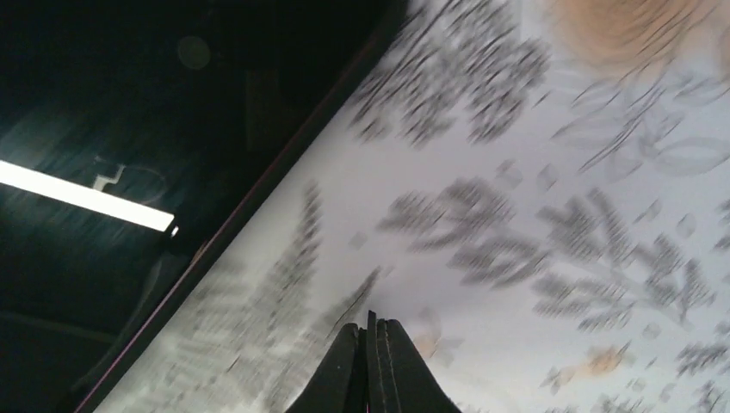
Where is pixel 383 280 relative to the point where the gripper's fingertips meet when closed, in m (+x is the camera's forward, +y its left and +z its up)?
(0.000, -0.002, 0.016)

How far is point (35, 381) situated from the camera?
0.091 metres

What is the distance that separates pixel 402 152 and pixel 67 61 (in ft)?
0.217

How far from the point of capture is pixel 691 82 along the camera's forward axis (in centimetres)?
8.5

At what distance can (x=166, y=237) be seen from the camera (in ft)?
0.268

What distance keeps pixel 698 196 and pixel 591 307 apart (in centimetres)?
4.1

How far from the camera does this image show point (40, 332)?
0.086 metres

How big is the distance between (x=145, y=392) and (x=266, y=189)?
0.069 meters

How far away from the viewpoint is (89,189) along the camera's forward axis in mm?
76

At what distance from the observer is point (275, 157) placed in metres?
0.078

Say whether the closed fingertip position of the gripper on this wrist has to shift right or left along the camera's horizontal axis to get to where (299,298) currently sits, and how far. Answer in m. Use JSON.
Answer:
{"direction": "left", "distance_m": 0.019}

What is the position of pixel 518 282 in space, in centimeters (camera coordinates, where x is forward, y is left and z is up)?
(10.2, -4.2, -2.0)

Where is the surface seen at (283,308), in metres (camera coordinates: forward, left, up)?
(0.095, 0.021, -0.025)

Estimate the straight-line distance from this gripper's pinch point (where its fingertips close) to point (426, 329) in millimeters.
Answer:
17

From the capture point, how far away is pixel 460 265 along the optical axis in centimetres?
9.7

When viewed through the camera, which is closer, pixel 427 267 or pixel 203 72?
pixel 203 72

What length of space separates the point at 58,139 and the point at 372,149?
0.062m

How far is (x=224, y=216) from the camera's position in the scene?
82 millimetres

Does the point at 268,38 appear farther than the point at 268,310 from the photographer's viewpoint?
No

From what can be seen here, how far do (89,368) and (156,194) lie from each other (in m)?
0.052

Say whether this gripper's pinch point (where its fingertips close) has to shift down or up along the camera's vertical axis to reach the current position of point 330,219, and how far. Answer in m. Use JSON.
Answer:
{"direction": "up", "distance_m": 0.032}

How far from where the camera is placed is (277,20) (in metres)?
0.069

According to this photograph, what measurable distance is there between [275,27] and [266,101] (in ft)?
0.045

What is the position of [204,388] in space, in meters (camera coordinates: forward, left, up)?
(0.101, 0.045, -0.049)

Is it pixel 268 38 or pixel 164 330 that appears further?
pixel 164 330
